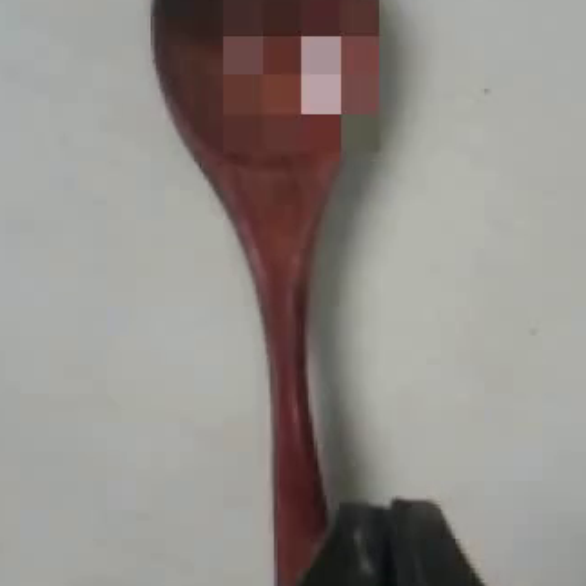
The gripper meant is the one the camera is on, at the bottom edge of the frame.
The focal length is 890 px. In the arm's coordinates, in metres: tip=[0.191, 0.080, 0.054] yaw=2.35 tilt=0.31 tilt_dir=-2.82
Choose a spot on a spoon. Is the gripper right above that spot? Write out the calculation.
Spoon: at (254, 2)
Where the gripper would land: (341, 454)
Error right in the image ≈ -0.019 m
Error up in the image ≈ 0.088 m
Image right, in the arm's axes = (cos(yaw), sin(yaw)) = (cos(2.35), sin(2.35)) = (-0.703, 0.711)
Image up, in the arm's axes = (-sin(yaw), cos(yaw)) = (-0.711, -0.703)
Move = error right × image right + error up × image up = -0.019 × (-0.703, 0.711) + 0.088 × (-0.711, -0.703) = (-0.049, -0.075) m
Goal = tip + move = (0.191, 0.080) + (-0.049, -0.075) = (0.142, 0.005) m
Length of the move = √((-0.049)² + (-0.075)²) = 0.090 m
Lined up (within 0.02 m)? 0.090 ≥ 0.02, so no
